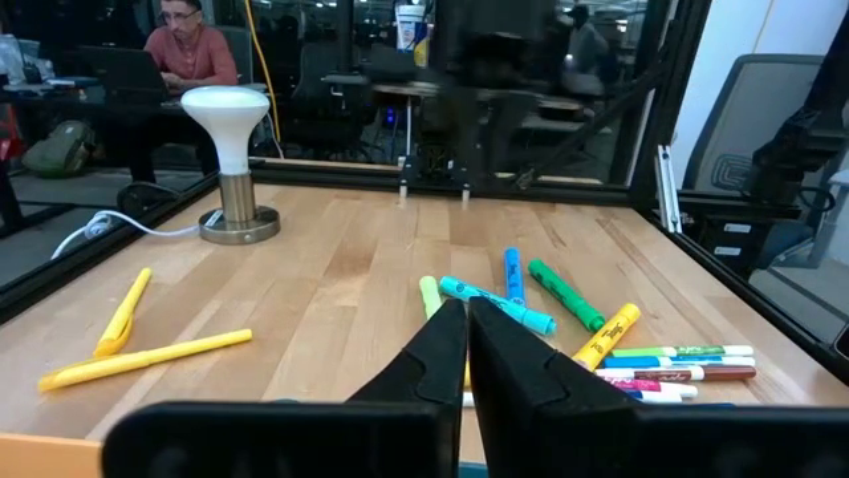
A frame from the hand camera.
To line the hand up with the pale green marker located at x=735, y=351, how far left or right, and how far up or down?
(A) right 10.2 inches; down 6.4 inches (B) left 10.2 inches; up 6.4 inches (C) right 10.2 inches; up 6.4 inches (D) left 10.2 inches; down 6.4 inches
A
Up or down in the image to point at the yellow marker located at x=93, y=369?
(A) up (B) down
B
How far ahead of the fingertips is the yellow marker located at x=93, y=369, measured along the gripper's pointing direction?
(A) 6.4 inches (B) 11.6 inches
A
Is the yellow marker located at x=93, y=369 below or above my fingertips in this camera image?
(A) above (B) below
B
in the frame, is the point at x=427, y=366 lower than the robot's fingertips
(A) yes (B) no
A
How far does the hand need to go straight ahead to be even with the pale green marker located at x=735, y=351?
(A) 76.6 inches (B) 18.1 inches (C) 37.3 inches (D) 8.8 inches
D
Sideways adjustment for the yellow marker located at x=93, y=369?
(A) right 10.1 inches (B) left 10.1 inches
B
